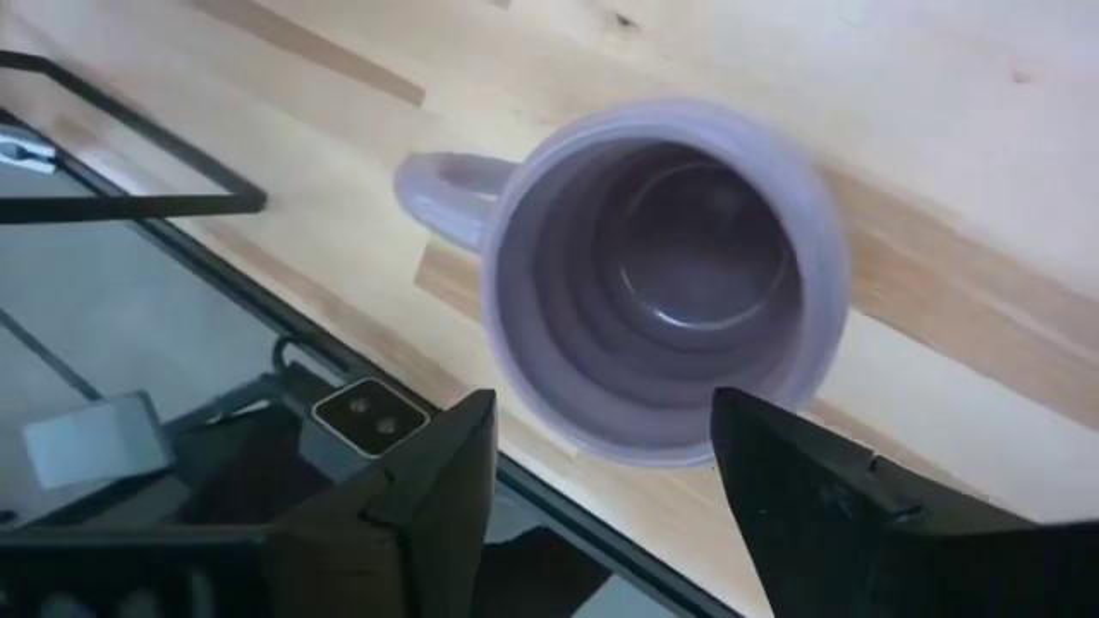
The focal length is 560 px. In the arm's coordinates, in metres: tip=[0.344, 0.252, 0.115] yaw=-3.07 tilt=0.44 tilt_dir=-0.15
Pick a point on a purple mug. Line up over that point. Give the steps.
Purple mug: pixel (661, 273)
Where the gripper would land: (707, 288)
Offset right in the picture ≈ -0.017 m
Offset up in the picture ≈ 0.004 m
Picture right, in the arm's axes = (cos(yaw), sin(yaw)) = (cos(-3.07), sin(-3.07)) = (-0.997, -0.072)
Picture up, in the arm's axes = (-sin(yaw), cos(yaw)) = (0.072, -0.997)
Move = offset right × picture right + offset up × picture up = -0.017 × (-0.997, -0.072) + 0.004 × (0.072, -0.997) = (0.017, -0.003) m
Goal = tip + move = (0.344, 0.252) + (0.017, -0.003) = (0.361, 0.249) m
Distance to move = √(0.017² + (-0.003)²) = 0.017 m
Lined up before the move (within 0.02 m)? 0.017 < 0.02, so yes
